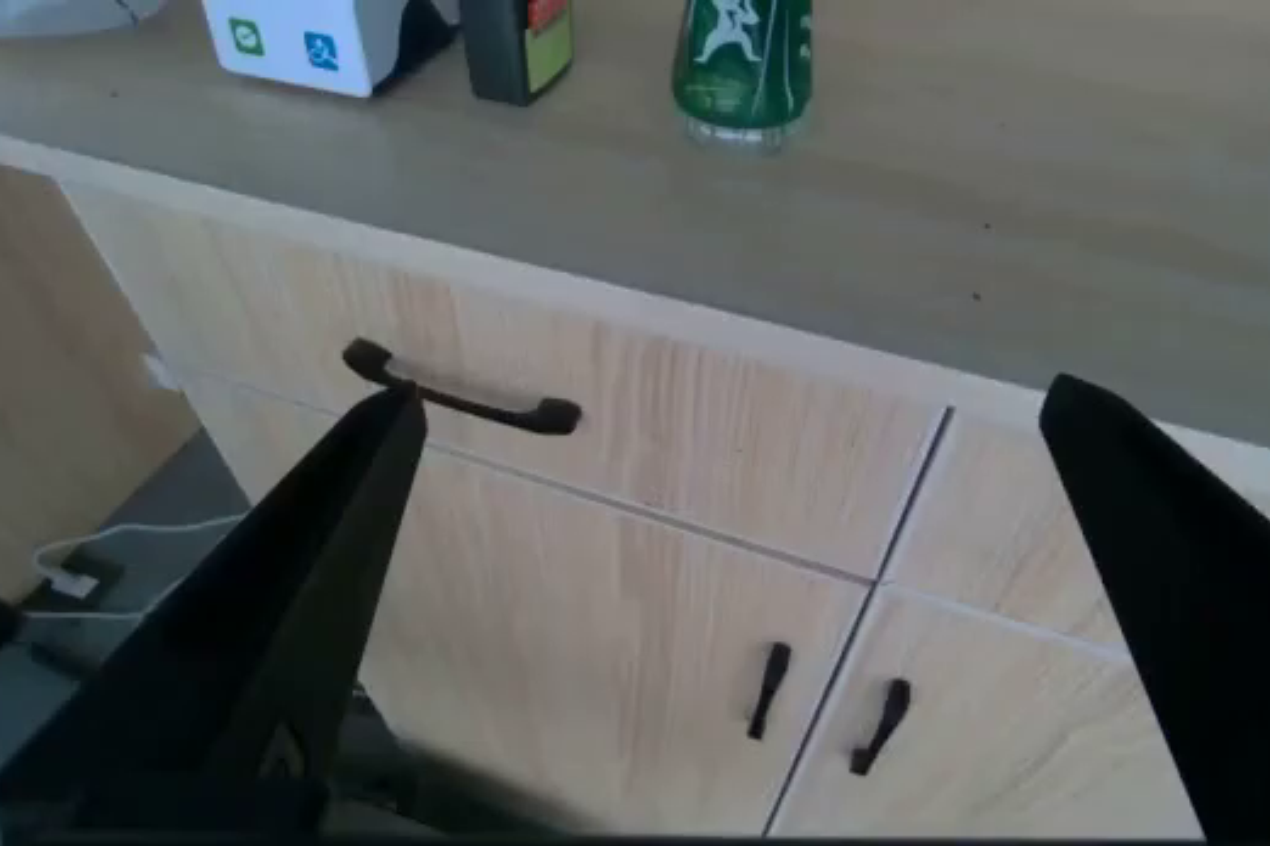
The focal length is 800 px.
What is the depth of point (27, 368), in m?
1.202
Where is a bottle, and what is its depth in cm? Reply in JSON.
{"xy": [743, 69], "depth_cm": 36.0}
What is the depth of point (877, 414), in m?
0.327
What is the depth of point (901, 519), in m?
0.376
